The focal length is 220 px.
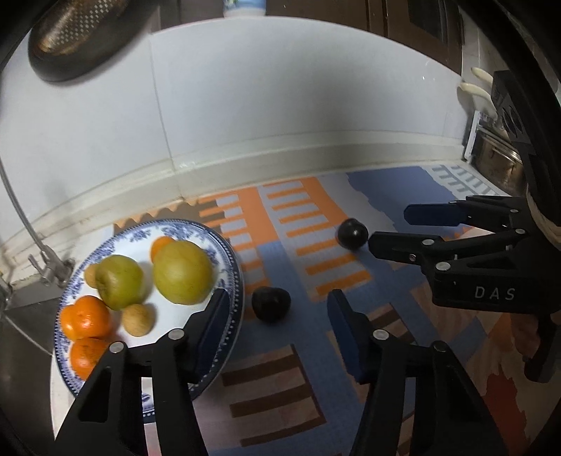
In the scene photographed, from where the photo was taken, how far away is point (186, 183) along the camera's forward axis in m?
0.274

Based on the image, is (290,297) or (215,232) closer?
(290,297)

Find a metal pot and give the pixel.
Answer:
(498, 164)

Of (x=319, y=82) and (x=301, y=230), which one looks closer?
(x=301, y=230)

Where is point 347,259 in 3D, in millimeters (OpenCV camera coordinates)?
(65, 19, 193)

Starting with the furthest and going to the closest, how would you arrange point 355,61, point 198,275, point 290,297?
point 355,61 > point 290,297 > point 198,275

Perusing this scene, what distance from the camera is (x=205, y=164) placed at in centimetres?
27.2

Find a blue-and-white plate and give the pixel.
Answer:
(231,259)

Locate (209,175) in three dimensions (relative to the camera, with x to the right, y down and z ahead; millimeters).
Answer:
(-95, -87, 279)

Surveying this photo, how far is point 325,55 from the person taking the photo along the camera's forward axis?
8.55 inches

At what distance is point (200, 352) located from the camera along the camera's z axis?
0.220 ft

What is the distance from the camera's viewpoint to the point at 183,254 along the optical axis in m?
0.144

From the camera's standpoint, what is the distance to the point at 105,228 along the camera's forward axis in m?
0.244

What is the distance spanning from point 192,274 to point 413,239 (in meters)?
0.145

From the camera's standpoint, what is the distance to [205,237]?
0.674 ft

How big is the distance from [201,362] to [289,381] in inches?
3.11

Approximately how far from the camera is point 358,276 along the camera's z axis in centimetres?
17.7

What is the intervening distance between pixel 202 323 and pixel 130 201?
0.267 metres

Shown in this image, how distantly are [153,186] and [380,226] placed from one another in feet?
0.977
